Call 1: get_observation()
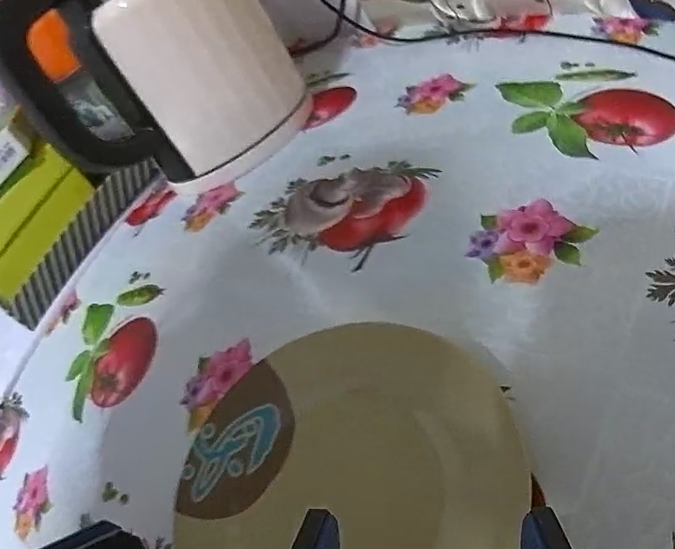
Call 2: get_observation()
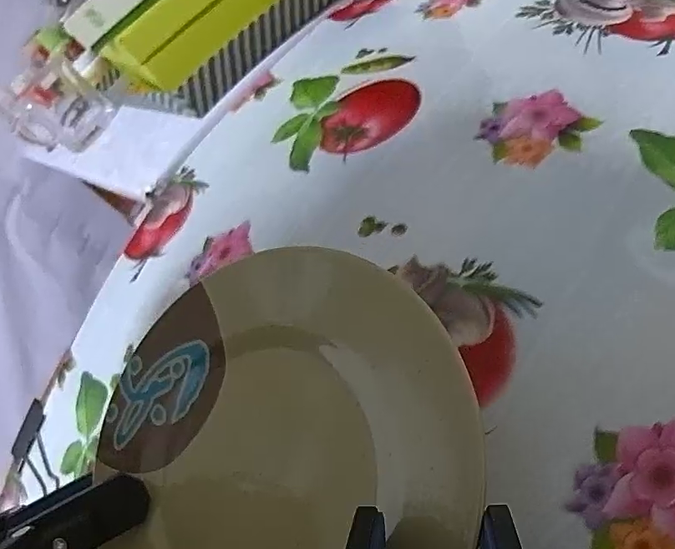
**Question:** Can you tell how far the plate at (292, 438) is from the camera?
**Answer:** Around 14.9 centimetres

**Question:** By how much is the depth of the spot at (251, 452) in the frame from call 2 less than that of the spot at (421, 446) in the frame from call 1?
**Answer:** 2.5 centimetres

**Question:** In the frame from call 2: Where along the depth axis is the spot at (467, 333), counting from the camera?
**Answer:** Around 18.8 centimetres

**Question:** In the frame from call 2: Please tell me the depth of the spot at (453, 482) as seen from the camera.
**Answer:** Around 11.3 centimetres

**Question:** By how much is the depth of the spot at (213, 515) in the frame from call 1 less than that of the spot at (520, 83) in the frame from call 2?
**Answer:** 5.9 centimetres

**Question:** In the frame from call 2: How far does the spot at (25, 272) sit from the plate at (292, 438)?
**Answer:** Around 105.9 centimetres

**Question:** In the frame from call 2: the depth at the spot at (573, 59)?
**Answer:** Around 24.8 centimetres

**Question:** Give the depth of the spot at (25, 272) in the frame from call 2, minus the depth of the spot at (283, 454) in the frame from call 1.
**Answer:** 76.6 centimetres

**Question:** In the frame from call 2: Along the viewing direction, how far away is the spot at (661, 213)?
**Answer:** Around 17.4 centimetres

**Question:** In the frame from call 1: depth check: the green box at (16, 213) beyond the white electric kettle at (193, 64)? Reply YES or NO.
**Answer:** YES

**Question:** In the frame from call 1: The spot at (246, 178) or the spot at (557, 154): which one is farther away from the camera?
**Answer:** The spot at (246, 178)

